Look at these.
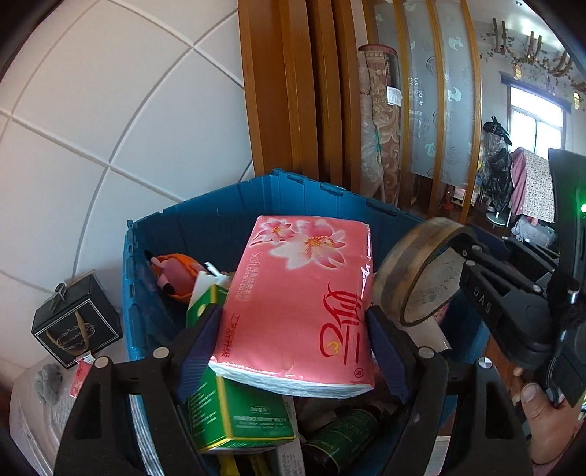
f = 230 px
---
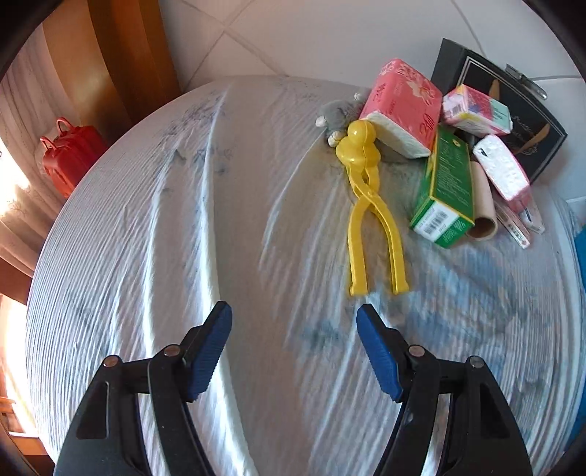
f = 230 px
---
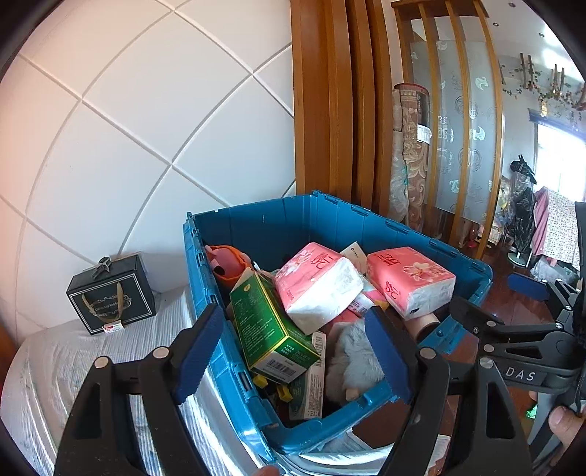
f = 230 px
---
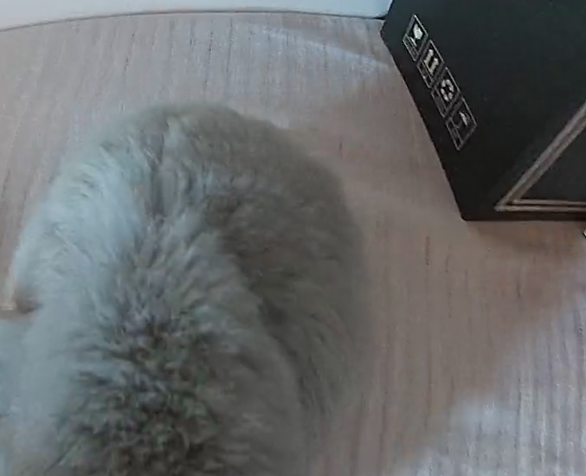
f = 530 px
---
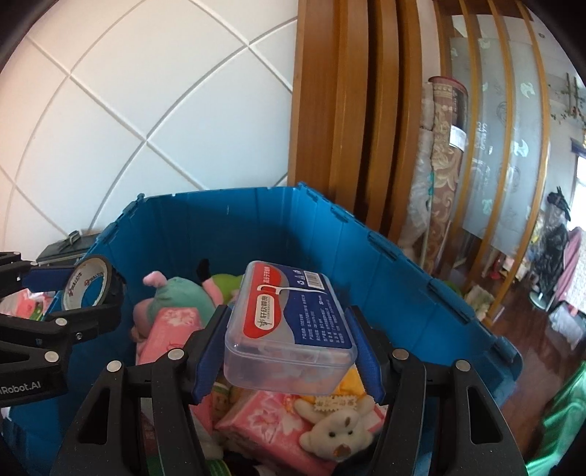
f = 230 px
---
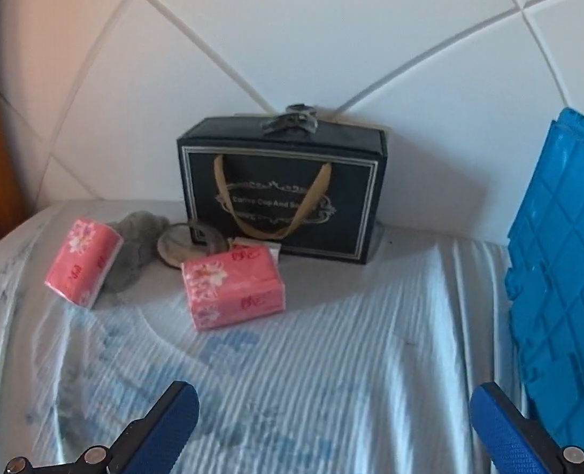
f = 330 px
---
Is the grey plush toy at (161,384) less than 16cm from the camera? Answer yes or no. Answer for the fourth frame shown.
Yes
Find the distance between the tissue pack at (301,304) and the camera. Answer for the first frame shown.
11cm
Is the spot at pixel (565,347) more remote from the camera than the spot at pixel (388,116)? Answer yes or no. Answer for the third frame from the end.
No
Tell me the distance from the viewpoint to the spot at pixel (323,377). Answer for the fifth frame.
9cm
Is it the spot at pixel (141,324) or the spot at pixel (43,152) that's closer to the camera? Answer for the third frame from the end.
The spot at pixel (141,324)
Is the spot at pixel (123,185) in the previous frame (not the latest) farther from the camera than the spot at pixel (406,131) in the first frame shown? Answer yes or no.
No
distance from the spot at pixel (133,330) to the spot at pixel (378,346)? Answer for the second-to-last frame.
34cm
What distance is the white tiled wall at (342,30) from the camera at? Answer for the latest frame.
38cm
